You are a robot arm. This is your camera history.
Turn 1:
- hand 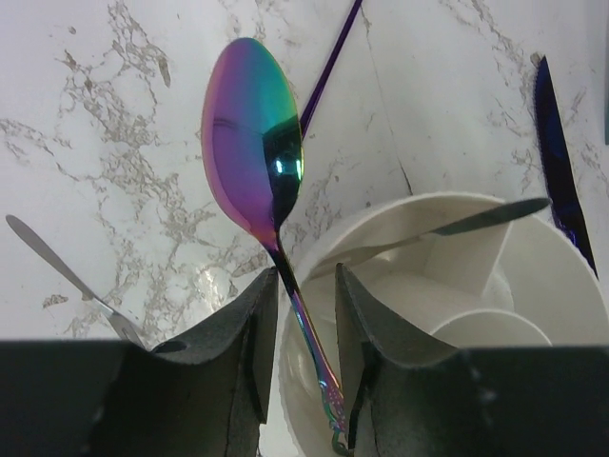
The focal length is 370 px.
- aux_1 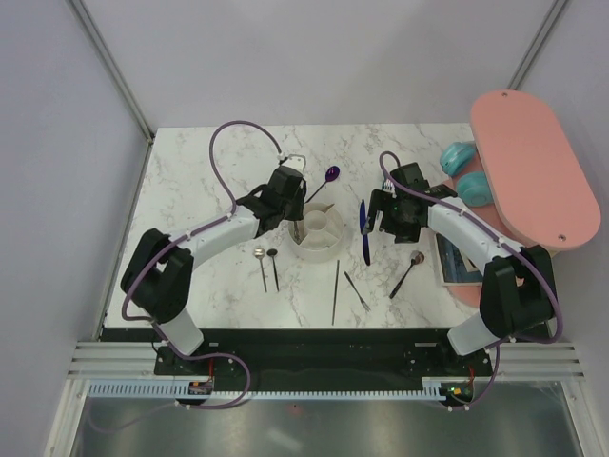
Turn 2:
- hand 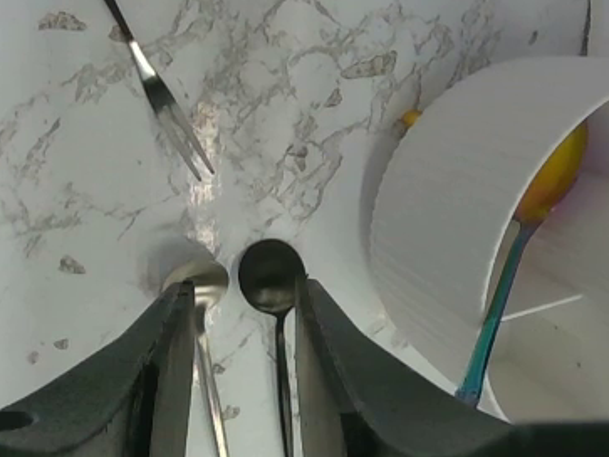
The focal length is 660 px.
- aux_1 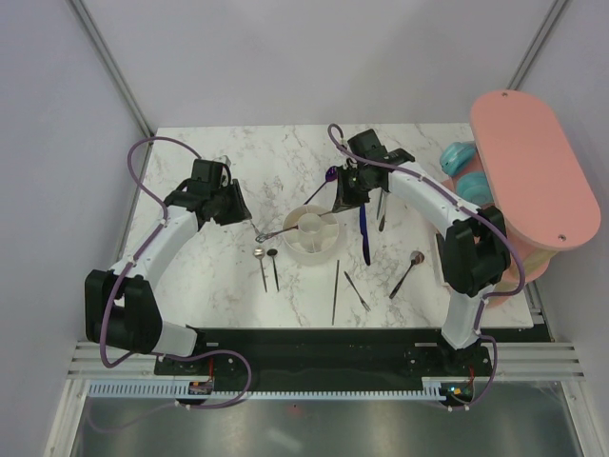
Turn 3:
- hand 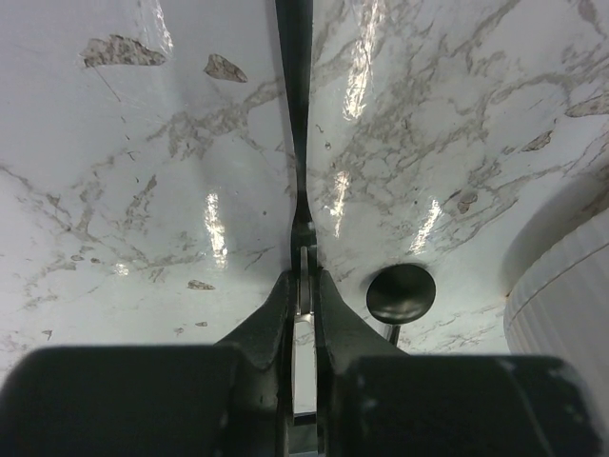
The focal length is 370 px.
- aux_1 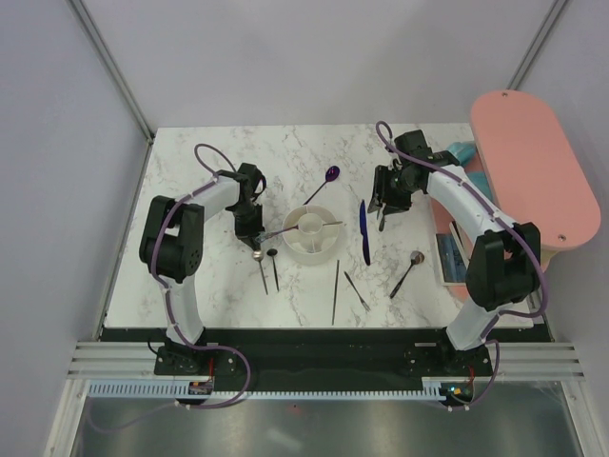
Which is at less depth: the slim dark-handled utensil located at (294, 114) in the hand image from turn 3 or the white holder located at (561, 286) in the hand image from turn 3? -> the slim dark-handled utensil
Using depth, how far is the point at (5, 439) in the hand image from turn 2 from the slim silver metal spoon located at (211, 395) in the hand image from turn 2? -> approx. 235 millimeters
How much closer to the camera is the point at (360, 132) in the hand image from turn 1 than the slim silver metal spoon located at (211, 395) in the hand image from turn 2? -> 45 millimeters
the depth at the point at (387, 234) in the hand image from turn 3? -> approx. 137 millimeters
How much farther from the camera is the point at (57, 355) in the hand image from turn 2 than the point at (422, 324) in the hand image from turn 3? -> 55 millimeters
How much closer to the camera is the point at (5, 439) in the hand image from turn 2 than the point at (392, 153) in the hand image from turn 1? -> 186 millimeters
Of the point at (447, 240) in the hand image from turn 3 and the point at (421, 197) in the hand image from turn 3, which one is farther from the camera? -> the point at (447, 240) in the hand image from turn 3
